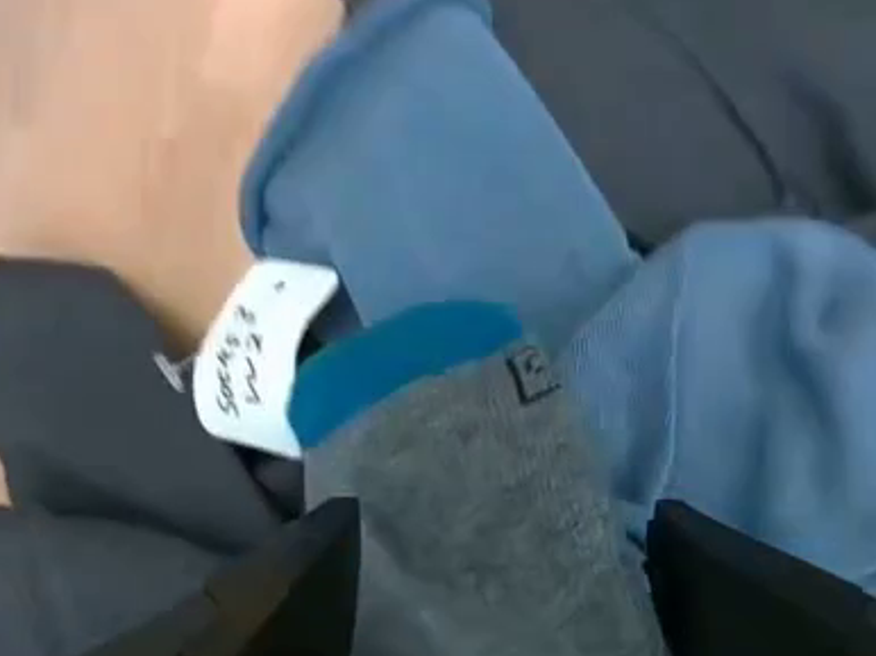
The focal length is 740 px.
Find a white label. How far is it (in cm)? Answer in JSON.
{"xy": [250, 357], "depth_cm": 17.8}
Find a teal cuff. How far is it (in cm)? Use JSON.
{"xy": [405, 364], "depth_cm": 12.3}
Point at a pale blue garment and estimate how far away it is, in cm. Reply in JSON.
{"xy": [818, 380], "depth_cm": 15.2}
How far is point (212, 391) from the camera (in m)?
0.183
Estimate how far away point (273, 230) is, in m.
0.182
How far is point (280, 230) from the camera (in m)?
0.181
